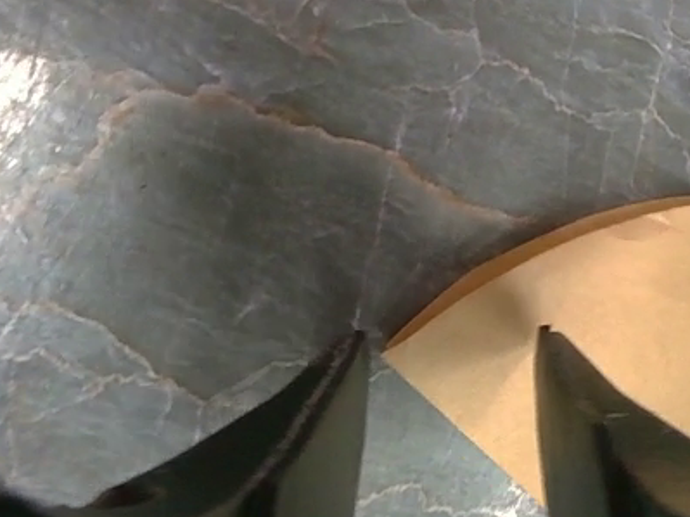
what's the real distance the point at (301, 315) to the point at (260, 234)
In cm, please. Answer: around 1.8cm
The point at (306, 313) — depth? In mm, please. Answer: around 151mm
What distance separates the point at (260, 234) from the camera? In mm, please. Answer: around 145mm
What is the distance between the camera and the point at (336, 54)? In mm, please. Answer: around 139mm
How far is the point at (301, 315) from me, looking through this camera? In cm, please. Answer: around 15.1cm
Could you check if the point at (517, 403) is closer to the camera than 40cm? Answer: yes
